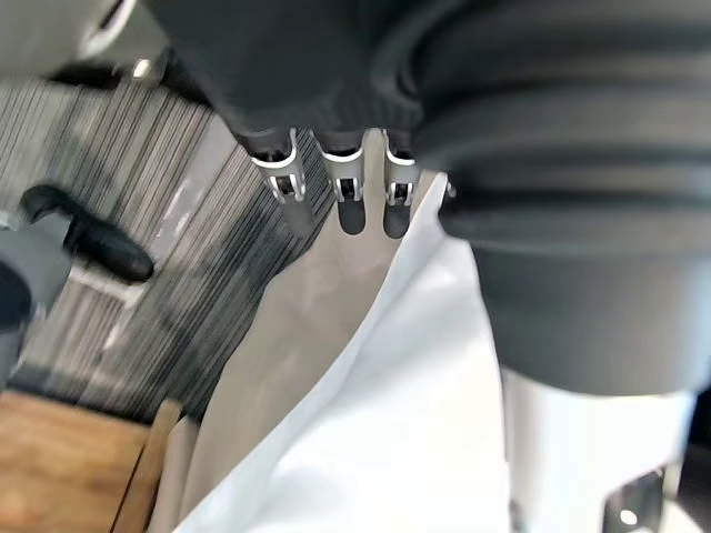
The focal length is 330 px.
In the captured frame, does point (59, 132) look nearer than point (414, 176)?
No

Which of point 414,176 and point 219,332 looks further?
point 219,332

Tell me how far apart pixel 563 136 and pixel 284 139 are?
88mm

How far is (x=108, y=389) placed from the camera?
76.2cm

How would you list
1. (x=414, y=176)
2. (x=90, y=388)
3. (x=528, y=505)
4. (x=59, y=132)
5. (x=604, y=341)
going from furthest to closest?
(x=90, y=388) → (x=59, y=132) → (x=414, y=176) → (x=528, y=505) → (x=604, y=341)

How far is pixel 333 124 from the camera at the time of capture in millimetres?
76

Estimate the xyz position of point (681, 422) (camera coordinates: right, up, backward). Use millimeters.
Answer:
(62, -29, -66)

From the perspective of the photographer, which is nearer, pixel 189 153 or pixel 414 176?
pixel 414 176

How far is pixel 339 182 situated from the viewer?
145 millimetres

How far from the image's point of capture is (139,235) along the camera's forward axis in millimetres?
645

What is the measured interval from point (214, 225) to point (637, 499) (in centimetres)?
69.5

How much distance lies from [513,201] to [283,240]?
26.81 inches

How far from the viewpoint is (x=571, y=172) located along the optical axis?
0.159 ft

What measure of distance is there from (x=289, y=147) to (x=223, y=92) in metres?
0.05

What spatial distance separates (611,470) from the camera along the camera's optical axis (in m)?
0.07

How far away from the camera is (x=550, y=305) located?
6.0 cm

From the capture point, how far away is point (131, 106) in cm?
55.6

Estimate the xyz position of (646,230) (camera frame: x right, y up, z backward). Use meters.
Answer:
(0.040, 0.007, -0.048)

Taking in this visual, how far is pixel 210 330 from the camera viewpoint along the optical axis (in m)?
0.75

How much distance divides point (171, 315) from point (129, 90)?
1.399 ft

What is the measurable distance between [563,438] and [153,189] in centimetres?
71.9

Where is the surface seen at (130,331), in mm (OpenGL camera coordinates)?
(-500, -116, -719)

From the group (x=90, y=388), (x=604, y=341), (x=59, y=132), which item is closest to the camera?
(x=604, y=341)
